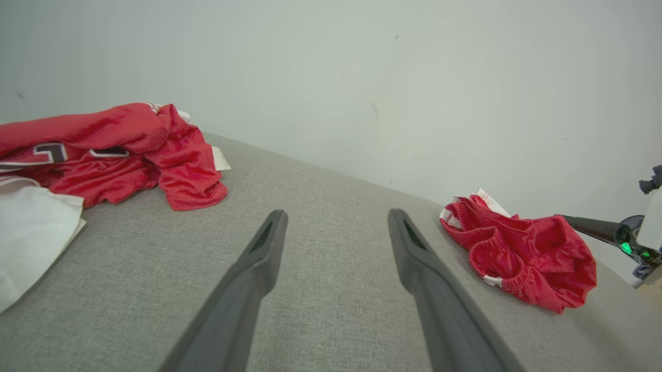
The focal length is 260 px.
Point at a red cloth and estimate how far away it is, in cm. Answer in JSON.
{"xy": [47, 154], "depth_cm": 19.0}
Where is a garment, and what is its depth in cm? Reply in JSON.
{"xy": [42, 223], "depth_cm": 16.9}
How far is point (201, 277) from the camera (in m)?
0.19
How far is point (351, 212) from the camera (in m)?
0.32
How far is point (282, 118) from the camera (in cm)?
64.5
